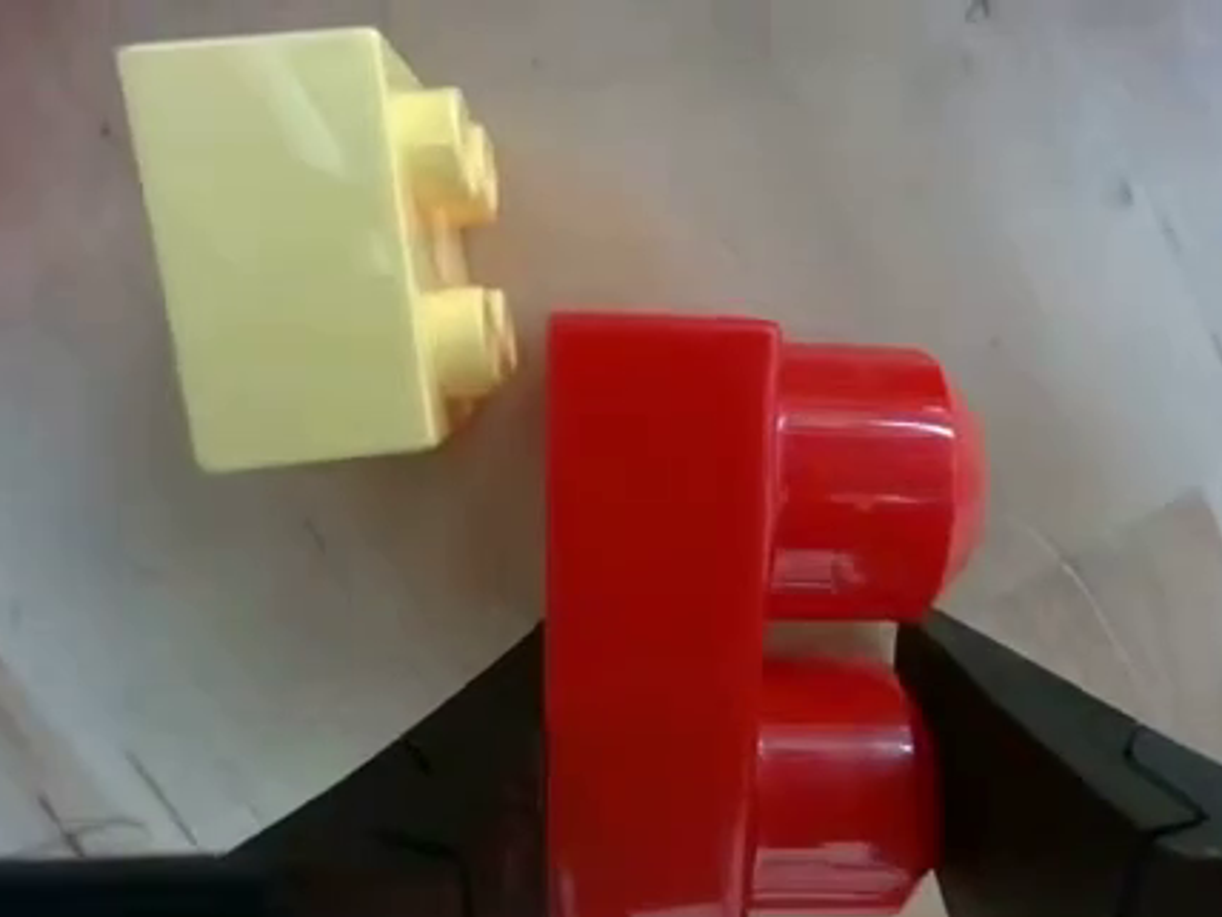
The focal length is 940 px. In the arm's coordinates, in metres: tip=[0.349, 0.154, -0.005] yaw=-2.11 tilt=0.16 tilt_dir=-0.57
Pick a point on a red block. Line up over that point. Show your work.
Red block: at (700, 687)
Spot straight below the gripper: (755, 667)
Offset right in the picture ≈ -0.007 m
Offset up in the picture ≈ 0.010 m, after correcting for the viewing angle (in raw pixels, the point is below the landing spot)
Picture right, in the arm's axes = (cos(yaw), sin(yaw)) = (cos(-2.11), sin(-2.11)) = (-0.513, -0.858)
Picture up, in the arm's axes = (-sin(yaw), cos(yaw)) = (0.858, -0.513)
Move = offset right × picture right + offset up × picture up = -0.007 × (-0.513, -0.858) + 0.010 × (0.858, -0.513) = (0.012, 0.001) m
Target = tip + move = (0.349, 0.154) + (0.012, 0.001) = (0.361, 0.155) m
Distance to move = √(0.012² + 0.001²) = 0.012 m
Lined up before moving (within 0.02 m)? 0.012 < 0.02, so yes
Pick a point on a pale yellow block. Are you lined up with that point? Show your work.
Pale yellow block: at (315, 244)
Spot straight below the gripper: (755, 667)
Offset right in the picture ≈ -0.037 m
Offset up in the picture ≈ 0.046 m
Picture right, in the arm's axes = (cos(yaw), sin(yaw)) = (cos(-2.11), sin(-2.11)) = (-0.513, -0.858)
Picture up, in the arm's axes = (-sin(yaw), cos(yaw)) = (0.858, -0.513)
Move = offset right × picture right + offset up × picture up = -0.037 × (-0.513, -0.858) + 0.046 × (0.858, -0.513) = (0.058, 0.008) m
Target = tip + move = (0.349, 0.154) + (0.058, 0.008) = (0.407, 0.162) m
Distance to move = √(0.058² + 0.008²) = 0.059 m
Lined up (within 0.02 m)? 0.059 ≥ 0.02, so no
